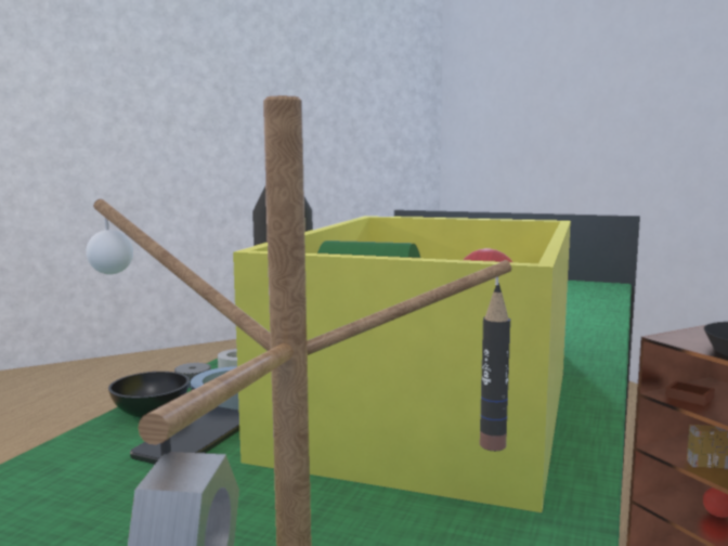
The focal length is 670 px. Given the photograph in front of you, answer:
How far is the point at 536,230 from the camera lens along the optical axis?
93.1cm

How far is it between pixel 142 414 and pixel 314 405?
0.848ft

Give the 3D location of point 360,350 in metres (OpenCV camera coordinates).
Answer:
(-0.004, 0.072, 0.622)

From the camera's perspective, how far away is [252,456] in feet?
2.235

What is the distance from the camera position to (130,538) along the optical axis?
0.623ft

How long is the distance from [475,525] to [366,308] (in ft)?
0.688

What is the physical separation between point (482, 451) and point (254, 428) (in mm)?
231

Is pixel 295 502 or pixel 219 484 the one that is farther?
pixel 295 502

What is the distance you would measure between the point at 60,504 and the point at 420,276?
0.389 m

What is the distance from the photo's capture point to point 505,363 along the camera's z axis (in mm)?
436

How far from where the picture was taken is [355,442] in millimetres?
640

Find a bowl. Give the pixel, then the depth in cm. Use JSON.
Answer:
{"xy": [145, 388], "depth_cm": 85.6}

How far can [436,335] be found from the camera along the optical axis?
1.955 ft

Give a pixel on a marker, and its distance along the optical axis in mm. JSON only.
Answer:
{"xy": [495, 374], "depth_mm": 436}

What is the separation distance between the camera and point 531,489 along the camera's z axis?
591 mm

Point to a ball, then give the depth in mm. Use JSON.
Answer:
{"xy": [109, 251], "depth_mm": 469}

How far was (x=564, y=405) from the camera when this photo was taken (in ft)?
2.764

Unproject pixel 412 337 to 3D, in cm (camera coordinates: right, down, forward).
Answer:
(4.4, 5.8, 60.4)

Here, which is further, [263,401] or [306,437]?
[263,401]

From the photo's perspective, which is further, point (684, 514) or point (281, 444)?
point (684, 514)
